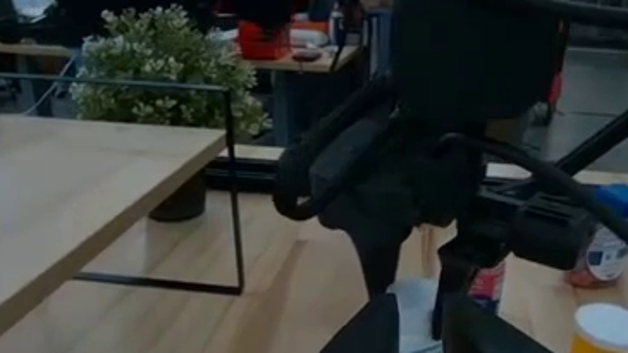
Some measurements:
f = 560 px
> Give the depth of point (611,136) relative to the camera. [centimeters] Answer in JSON.
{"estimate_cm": 60.4}
> Looking at this photo, what's the depth of point (341,35) in centimeters? Answer in JSON.
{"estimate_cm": 247.4}
> How far off is point (456,303) from whoever took this picture in centimeters? Answer in JSON.
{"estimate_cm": 9.7}
> Say the depth of point (386,102). [centimeters] Answer in JSON.
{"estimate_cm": 28.8}
> Estimate the real-world distance between point (191,350) and point (611,136). [centimeters] Answer in JSON.
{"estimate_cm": 49.9}
> Point (191,350) or point (570,222): which one is farther away from the camera? Answer in JSON.
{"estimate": "point (191,350)"}
> need distance point (570,222) to point (386,102)
[centimeters] Answer in JSON.
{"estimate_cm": 10.9}
